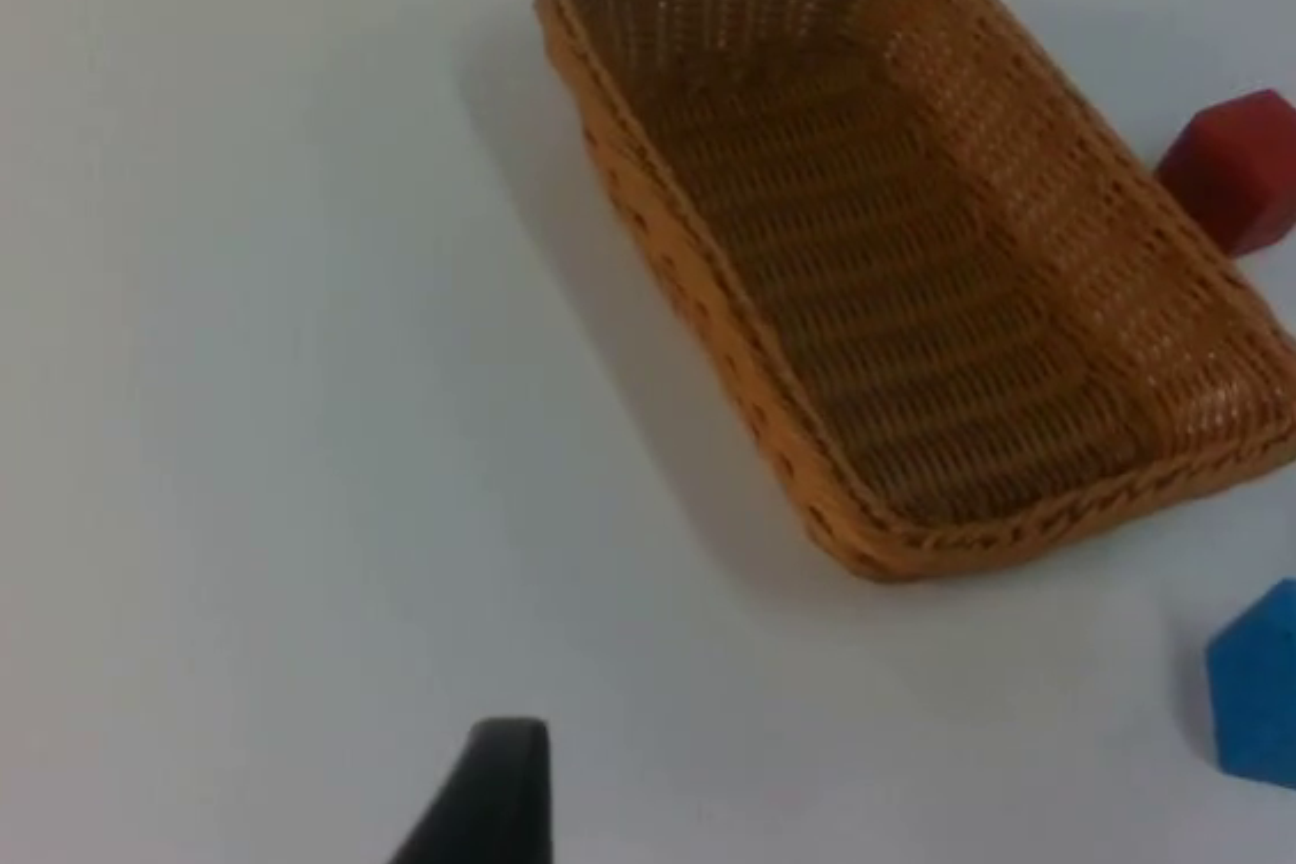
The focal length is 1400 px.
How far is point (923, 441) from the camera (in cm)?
51.0
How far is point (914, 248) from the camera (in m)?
0.567
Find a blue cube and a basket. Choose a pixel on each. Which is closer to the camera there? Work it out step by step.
Blue cube: pixel (1269, 684), depth ≈ 45.1 cm
Basket: pixel (604, 127), depth ≈ 50.2 cm
Comparison: 45.1 < 50.2
Closer to the camera: blue cube
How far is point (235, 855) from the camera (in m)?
0.392
